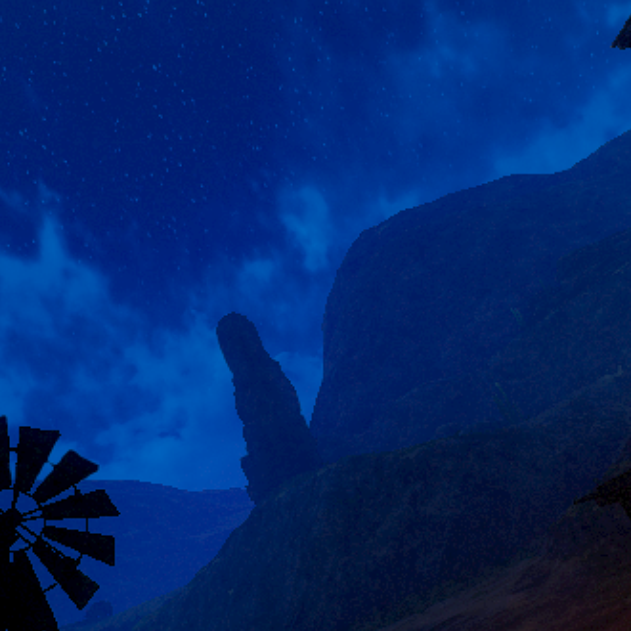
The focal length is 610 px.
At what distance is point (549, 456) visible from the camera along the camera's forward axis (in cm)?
4612

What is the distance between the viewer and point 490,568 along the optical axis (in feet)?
123

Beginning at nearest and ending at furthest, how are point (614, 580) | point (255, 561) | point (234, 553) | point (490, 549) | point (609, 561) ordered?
1. point (614, 580)
2. point (609, 561)
3. point (490, 549)
4. point (255, 561)
5. point (234, 553)

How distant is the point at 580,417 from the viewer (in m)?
53.2

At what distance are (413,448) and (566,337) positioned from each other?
97.9 ft

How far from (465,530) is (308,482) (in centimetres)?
2493

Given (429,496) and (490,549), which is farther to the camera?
(429,496)

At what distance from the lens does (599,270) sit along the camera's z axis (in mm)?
75141

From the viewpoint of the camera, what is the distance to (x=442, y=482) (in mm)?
44921

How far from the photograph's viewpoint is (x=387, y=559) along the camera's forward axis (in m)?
43.2

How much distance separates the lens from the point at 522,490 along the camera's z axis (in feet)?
140

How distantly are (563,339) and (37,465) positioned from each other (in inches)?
2838

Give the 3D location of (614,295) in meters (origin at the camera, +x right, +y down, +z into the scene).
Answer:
(32.81, -1.55, 69.13)

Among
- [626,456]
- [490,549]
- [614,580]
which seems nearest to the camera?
[614,580]

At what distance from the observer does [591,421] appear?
5162 centimetres

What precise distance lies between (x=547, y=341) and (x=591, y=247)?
14.0 metres

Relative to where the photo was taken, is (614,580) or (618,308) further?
(618,308)

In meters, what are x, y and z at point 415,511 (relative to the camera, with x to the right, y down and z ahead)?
(7.54, 14.92, 44.32)

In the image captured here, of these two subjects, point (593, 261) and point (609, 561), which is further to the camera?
point (593, 261)

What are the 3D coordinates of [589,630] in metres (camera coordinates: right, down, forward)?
(7.87, 9.06, 16.52)

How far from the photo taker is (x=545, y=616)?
20.2 meters

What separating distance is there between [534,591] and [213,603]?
45.0 m

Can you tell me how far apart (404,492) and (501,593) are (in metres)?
18.3
